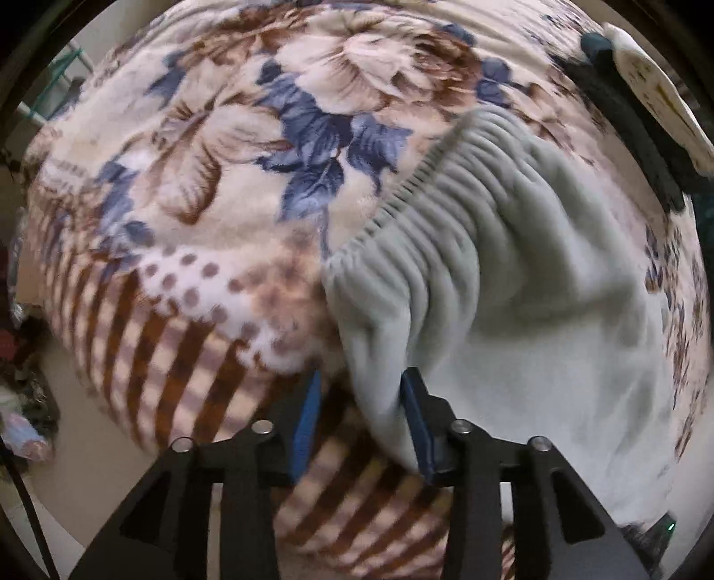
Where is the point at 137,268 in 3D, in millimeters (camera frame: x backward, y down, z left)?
(-107, -16, 118)

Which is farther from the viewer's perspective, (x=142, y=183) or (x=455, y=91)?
(x=455, y=91)

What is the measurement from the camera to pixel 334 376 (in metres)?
0.12

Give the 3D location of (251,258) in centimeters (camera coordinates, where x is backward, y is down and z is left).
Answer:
(-12.3, -2.0, 5.2)

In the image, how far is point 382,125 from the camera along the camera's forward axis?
0.494 ft

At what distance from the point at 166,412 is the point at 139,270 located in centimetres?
7.6

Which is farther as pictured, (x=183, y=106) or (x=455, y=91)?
(x=455, y=91)

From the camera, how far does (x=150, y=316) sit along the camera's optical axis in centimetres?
10.7

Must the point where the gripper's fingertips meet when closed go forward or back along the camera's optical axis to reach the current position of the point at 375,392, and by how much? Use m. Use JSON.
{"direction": "back", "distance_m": 0.026}

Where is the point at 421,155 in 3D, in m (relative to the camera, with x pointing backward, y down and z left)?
(-0.151, -0.091, -0.039)

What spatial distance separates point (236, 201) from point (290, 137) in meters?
0.05

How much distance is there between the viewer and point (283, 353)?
119 mm

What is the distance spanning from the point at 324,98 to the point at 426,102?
0.08 meters

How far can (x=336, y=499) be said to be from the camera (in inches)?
4.41

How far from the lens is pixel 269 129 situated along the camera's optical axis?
0.441 ft

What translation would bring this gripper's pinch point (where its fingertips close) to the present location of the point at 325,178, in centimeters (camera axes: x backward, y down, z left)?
(-0.7, -10.1, 1.9)

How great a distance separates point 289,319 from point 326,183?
0.08 metres

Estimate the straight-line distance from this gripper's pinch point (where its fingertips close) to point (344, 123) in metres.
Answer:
0.15

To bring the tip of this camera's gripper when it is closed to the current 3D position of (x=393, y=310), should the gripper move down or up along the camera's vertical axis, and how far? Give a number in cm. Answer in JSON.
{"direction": "up", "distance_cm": 3.1}

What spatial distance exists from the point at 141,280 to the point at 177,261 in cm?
2.4

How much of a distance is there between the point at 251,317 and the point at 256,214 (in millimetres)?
53

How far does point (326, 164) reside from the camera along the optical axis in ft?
0.46

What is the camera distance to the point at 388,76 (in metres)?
0.15

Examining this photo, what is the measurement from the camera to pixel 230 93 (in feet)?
0.42
